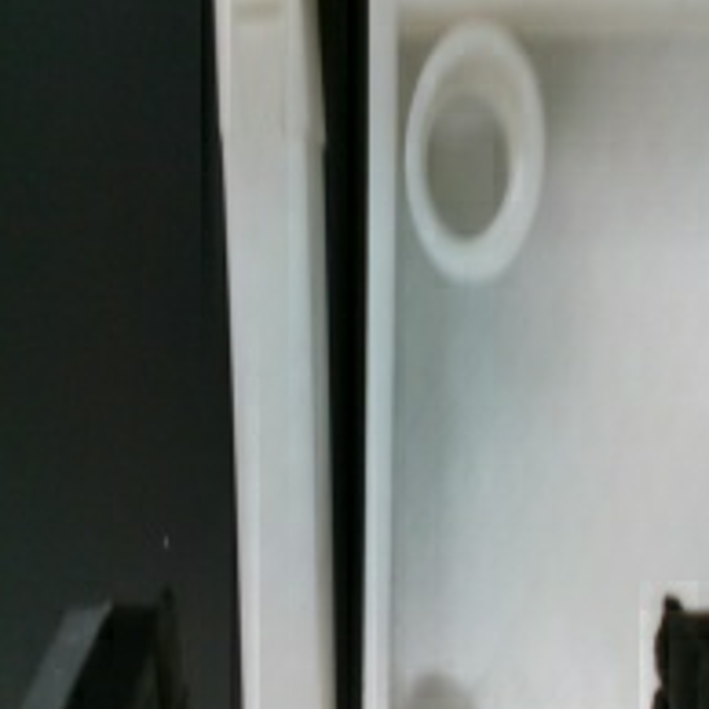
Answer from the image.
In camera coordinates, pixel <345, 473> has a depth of 17.6 cm.
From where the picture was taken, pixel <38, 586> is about 19.4 cm away.
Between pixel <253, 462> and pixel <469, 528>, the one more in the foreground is pixel <253, 462>.
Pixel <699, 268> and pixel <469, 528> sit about 7.9 cm from each other.
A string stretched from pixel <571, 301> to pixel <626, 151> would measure 2.8 cm.
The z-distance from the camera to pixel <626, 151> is 16.2 cm.
